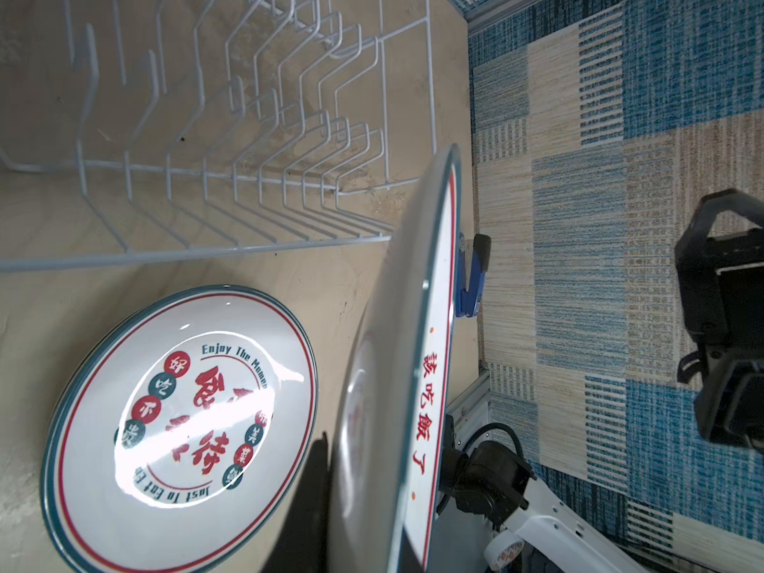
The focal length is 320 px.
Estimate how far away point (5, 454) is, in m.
0.191
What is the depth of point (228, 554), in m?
0.260
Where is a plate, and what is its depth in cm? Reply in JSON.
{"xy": [185, 415], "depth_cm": 25.0}
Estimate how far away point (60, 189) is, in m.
0.206
